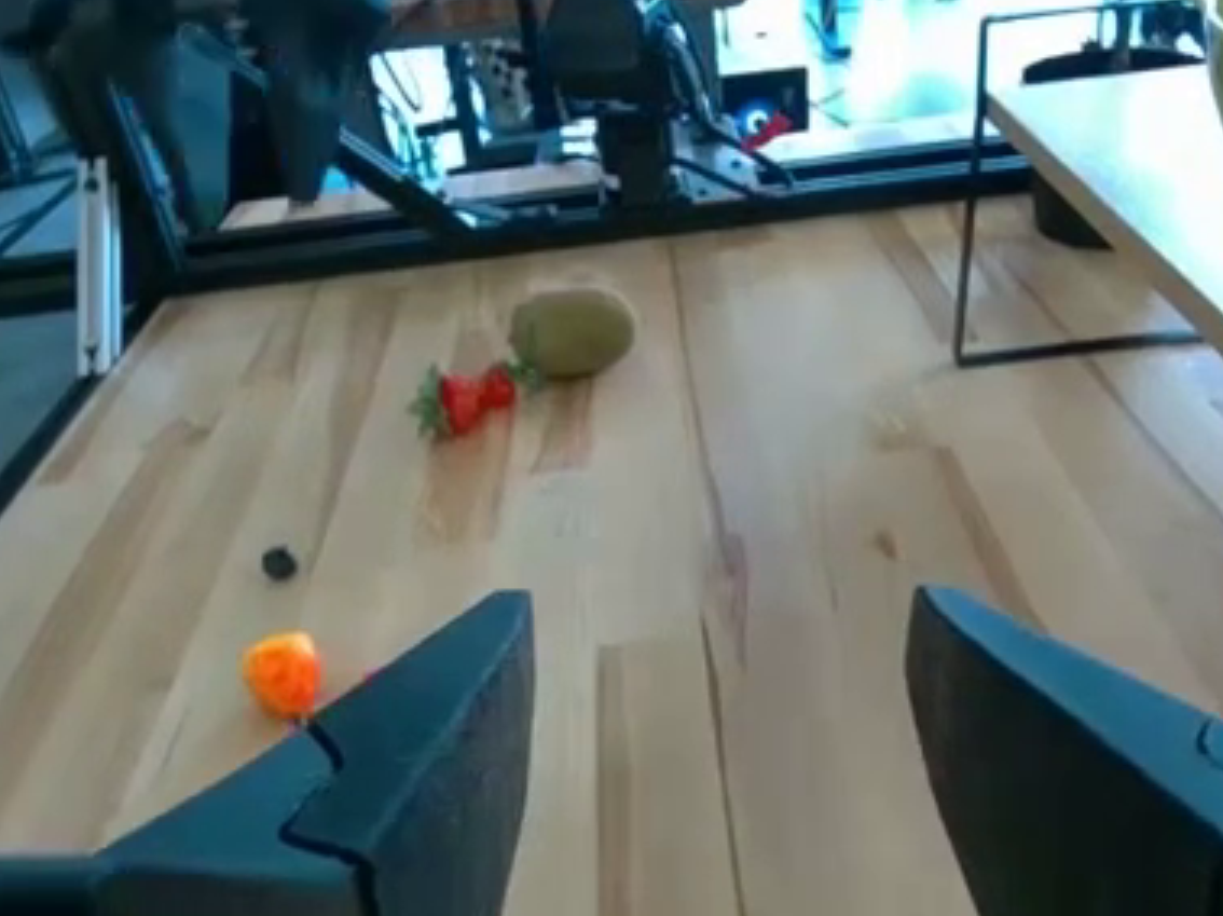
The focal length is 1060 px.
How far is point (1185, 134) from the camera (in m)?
0.415
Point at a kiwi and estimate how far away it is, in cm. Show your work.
Pixel: (574, 325)
Opposite edges: (509, 333), (635, 333)
Apparent span = 635 - 509 = 126 px
Real span ≈ 7.2 cm
Distance from the camera = focal length * real span / apparent span = 1060 * 7.2 / 126 = 60.6 cm
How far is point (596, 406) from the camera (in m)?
0.588
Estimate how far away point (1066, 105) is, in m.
0.464
